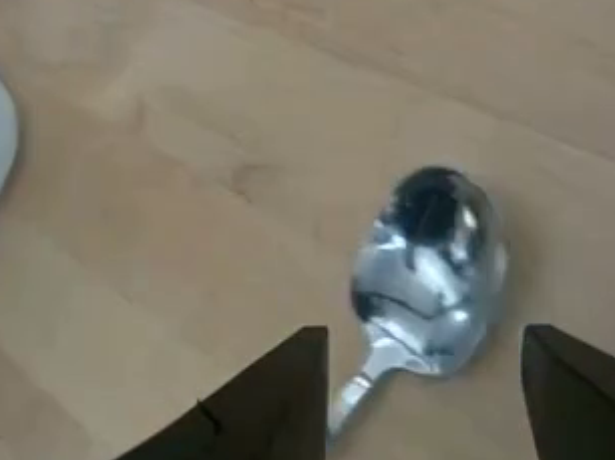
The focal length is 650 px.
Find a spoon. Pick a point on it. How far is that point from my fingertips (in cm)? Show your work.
Where the fingertips would meet: at (423, 350), depth: about 10.9 cm
Spoon: at (417, 282), depth: about 14.1 cm
Forward = object depth - fingertip depth = 14.1 - 10.9 = 3.2 cm
Right of the fingertips: about 0.2 cm
Down from the fingertips: about -0.9 cm
Straight-line distance = sqrt(forward^2 + right^2 + down^2) = sqrt(3.2^2 + 0.2^2 + (-0.9)^2) = 3.3 cm
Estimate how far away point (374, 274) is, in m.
0.15
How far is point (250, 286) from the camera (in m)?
0.18
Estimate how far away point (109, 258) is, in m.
0.21
